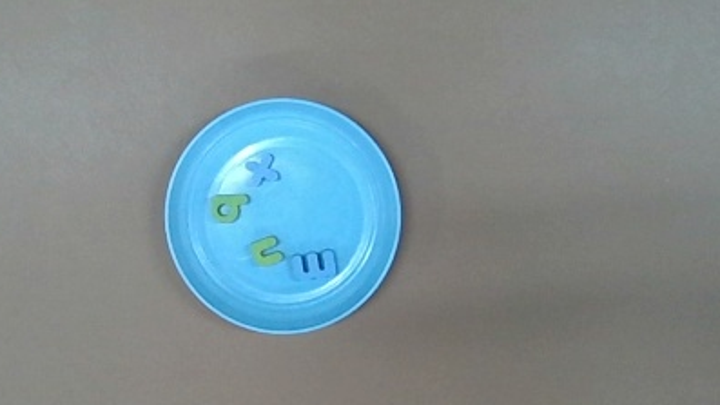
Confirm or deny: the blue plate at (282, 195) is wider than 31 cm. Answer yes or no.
no
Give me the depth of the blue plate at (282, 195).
612 mm
